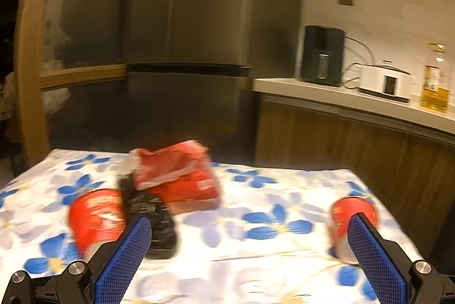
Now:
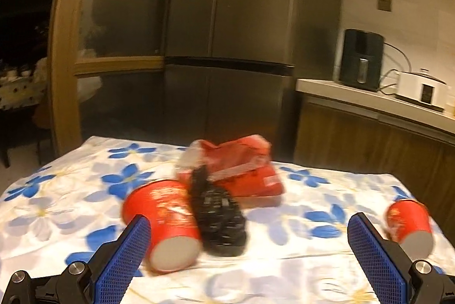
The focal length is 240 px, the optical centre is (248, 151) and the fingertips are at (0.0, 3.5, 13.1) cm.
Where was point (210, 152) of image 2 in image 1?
[146, 160]
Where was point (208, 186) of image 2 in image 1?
[136, 193]
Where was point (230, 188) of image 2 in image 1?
[163, 194]
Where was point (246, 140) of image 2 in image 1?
[179, 146]
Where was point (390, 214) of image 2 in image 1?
[333, 213]
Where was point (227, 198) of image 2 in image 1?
[155, 204]
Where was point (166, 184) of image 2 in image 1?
[102, 193]
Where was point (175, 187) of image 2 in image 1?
[110, 196]
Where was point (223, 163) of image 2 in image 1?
[159, 169]
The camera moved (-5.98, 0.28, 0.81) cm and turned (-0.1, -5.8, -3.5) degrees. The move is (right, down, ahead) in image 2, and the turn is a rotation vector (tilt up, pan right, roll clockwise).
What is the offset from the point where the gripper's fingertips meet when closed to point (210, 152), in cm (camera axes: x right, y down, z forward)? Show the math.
In image 1: (146, 160)
Lens distortion: too large to triangulate
Depth by eye ≈ 31.8 cm
Right of the camera = (x - centre x) * depth / focal length = (210 - 248) * 31.8 / 240 = -5.0 cm
Down from the camera = (y - centre y) * depth / focal length = (152 - 151) * 31.8 / 240 = 0.1 cm
Offset = (right, down, depth) - fingertips = (-5.0, 0.1, 31.8) - (0.0, 3.5, 13.1) = (-5.0, -3.4, 18.7) cm
Between the fingers? no
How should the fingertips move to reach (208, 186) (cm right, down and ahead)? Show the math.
In image 1: (136, 193)
Lens distortion: too large to triangulate
Depth by eye ≈ 24.8 cm
Right of the camera = (x - centre x) * depth / focal length = (208 - 248) * 24.8 / 240 = -4.1 cm
Down from the camera = (y - centre y) * depth / focal length = (186 - 151) * 24.8 / 240 = 3.6 cm
Offset = (right, down, depth) - fingertips = (-4.1, 3.6, 24.8) - (0.0, 3.5, 13.1) = (-4.1, 0.1, 11.7) cm
Between the fingers? no
